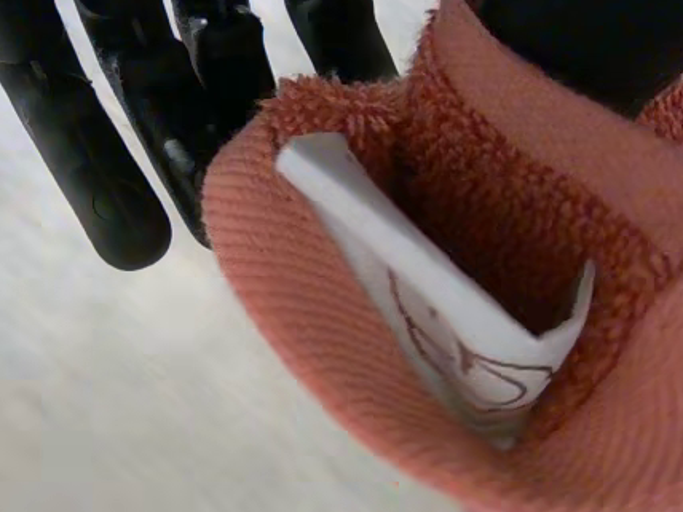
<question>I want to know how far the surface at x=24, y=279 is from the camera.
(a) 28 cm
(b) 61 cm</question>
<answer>b</answer>
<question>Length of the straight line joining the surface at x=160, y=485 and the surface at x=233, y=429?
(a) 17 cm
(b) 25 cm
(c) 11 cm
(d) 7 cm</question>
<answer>d</answer>
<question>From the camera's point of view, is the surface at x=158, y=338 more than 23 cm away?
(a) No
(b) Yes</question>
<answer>b</answer>
